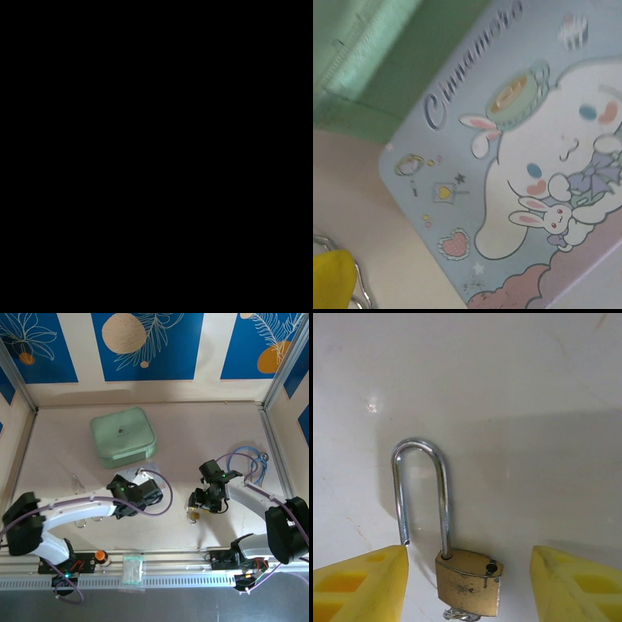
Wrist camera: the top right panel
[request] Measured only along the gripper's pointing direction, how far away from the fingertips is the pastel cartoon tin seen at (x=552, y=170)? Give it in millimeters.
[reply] around 39 millimeters
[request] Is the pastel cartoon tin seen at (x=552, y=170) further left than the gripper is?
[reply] no
